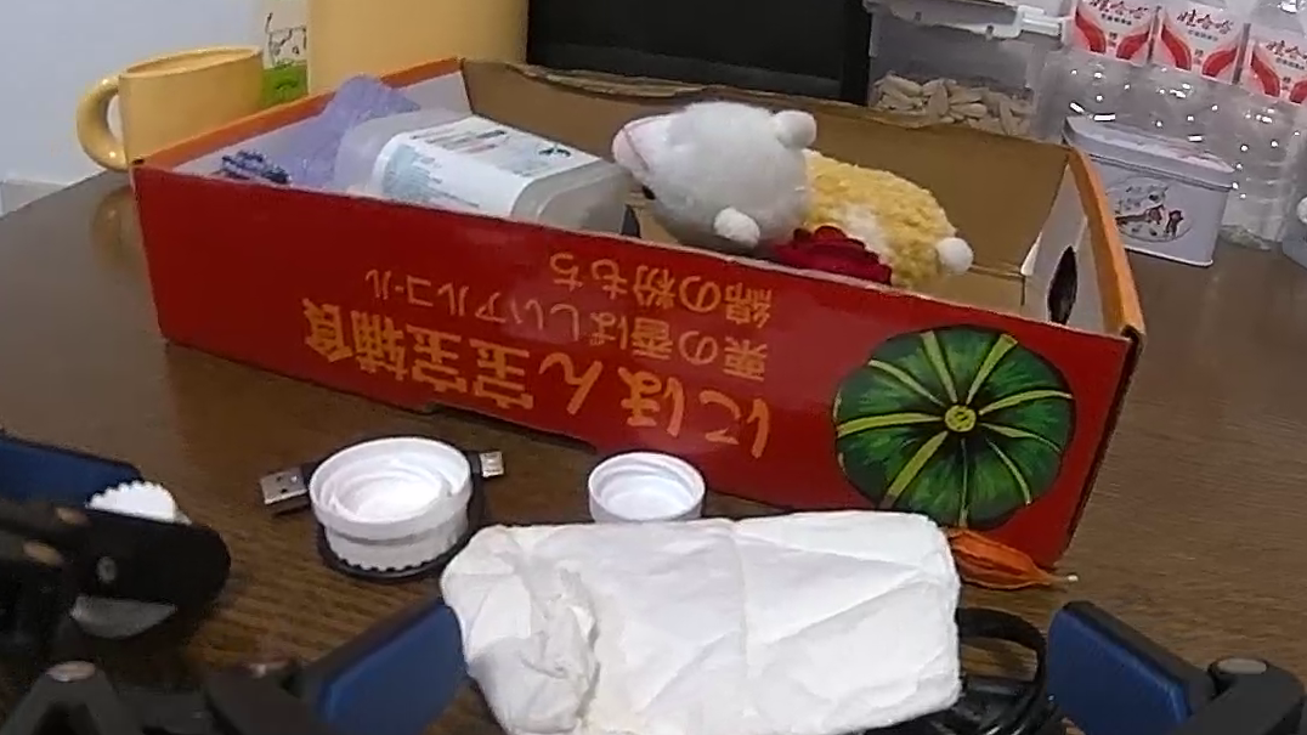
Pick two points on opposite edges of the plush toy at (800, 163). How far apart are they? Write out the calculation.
Real size ≈ 4.3 cm
Opposite edges: (784, 245), (810, 115)
Size in the image = √((810 − 784)² + (245 − 115)²) = 133 px
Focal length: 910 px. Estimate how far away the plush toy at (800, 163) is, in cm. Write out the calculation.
Depth = focal length × real size ÷ size in the image = 910 × 4.3 ÷ 133 = 29.4 cm
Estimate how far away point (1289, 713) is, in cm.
7.4
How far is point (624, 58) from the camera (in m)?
0.56
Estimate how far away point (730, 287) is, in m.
0.21
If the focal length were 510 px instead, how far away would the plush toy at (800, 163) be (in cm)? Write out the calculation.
Depth = focal length × real size ÷ size in the image = 510 × 4.3 ÷ 133 = 16.5 cm
